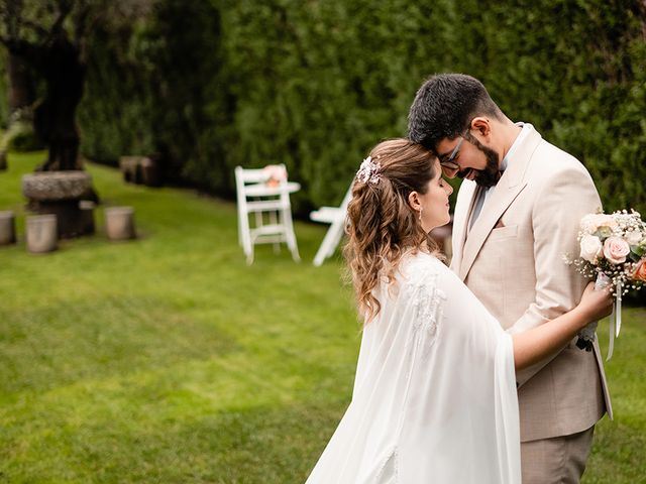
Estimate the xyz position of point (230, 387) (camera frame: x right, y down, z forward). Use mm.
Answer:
(-672, 1061, 5758)

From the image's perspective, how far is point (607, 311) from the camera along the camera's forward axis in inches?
90.5

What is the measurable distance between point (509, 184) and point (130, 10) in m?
12.3

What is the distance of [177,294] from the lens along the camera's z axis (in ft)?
28.0

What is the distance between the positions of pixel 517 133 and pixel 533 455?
3.36 ft

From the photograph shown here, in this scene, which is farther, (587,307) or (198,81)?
(198,81)

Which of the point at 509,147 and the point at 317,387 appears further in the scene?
the point at 317,387

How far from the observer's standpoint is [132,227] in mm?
11727

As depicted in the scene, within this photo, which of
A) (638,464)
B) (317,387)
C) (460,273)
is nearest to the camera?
(460,273)

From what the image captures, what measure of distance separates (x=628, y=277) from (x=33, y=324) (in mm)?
6437

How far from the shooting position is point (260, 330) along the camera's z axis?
7.18 meters

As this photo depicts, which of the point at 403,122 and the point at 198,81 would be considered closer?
the point at 403,122

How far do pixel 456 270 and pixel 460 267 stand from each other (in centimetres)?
7

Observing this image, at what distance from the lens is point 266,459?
4574 millimetres

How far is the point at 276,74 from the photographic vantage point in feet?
41.5

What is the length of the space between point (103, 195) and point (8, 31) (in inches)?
182

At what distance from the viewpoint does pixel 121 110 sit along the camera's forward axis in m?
17.8

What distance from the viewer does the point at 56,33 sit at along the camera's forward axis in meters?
12.5

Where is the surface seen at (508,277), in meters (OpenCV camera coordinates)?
(0.58, 0.11, 2.50)

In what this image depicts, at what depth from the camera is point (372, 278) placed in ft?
7.98

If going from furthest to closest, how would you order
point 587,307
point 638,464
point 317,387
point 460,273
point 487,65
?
point 487,65 → point 317,387 → point 638,464 → point 460,273 → point 587,307

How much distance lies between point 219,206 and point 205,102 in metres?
1.95

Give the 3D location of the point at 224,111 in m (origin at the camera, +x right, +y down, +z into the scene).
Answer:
(-1.78, -2.36, 14.30)
